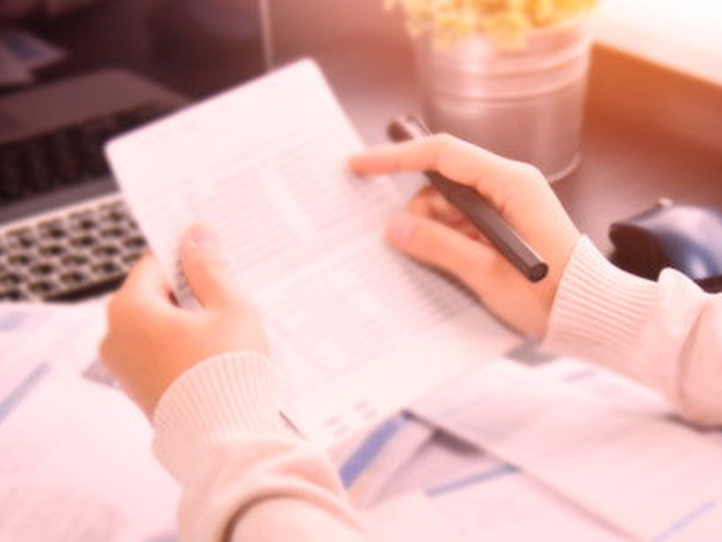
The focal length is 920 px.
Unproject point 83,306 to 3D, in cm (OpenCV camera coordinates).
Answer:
(-25, 3, 83)

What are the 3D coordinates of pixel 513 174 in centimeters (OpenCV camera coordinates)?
(9, -6, 53)

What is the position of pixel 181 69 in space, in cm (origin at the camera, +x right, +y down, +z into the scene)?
(-20, -23, 104)

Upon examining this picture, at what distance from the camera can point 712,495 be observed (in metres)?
0.60

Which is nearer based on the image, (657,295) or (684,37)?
(657,295)

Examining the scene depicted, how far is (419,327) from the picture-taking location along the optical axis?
0.65 meters

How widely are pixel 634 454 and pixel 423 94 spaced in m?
0.34

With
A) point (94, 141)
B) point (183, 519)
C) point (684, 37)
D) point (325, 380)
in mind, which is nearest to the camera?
point (183, 519)

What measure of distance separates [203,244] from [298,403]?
0.42 ft

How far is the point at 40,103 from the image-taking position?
37.2 inches

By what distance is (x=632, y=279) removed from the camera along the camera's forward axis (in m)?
0.52

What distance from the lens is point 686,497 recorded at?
0.61m

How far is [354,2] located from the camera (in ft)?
3.78

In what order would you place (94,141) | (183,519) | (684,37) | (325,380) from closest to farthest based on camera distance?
(183,519)
(325,380)
(684,37)
(94,141)

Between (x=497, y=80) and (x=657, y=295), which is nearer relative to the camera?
(x=657, y=295)

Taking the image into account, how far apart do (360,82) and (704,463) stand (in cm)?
62

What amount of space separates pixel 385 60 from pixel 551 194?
0.63m

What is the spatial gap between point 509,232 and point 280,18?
667 millimetres

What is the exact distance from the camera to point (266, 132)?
691 mm

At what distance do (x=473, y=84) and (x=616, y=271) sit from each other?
0.24 metres

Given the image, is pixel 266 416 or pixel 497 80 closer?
pixel 266 416

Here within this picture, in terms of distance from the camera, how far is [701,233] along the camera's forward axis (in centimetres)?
61

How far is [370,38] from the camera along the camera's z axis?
3.82 ft
